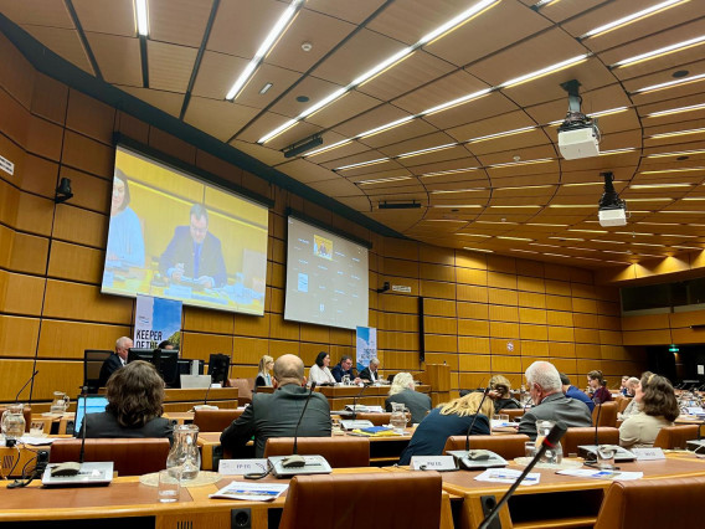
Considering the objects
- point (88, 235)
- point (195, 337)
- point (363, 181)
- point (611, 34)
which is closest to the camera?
point (611, 34)

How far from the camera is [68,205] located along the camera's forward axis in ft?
21.9

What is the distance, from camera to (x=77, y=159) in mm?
6858

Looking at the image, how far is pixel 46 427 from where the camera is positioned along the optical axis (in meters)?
3.38

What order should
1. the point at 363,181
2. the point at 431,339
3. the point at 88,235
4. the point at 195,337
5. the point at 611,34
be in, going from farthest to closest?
the point at 431,339 > the point at 363,181 > the point at 195,337 > the point at 88,235 > the point at 611,34

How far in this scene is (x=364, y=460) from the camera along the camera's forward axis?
224 centimetres

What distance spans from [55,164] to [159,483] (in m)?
6.33

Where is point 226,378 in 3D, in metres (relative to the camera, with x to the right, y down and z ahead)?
(-1.70, 1.53, 6.86)

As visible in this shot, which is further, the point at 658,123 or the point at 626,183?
the point at 626,183

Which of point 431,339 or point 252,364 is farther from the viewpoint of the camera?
point 431,339

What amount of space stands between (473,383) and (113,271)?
10815 mm

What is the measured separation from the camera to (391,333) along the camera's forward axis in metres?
13.5

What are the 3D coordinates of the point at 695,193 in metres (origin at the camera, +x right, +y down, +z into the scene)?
(6.52, -1.36, 9.94)

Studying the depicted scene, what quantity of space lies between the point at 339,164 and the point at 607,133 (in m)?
4.27

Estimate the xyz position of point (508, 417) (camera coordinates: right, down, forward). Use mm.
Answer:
(1393, 1374, 4633)

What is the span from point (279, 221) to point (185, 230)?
8.30 feet

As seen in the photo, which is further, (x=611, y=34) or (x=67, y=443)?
(x=611, y=34)

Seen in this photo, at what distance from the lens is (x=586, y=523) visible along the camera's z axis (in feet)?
6.14

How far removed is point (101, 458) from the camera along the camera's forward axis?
189 centimetres

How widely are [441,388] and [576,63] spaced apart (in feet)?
26.6

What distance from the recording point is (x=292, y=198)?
35.2 feet

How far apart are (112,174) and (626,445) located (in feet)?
22.8

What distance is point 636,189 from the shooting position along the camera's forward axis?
9.85m
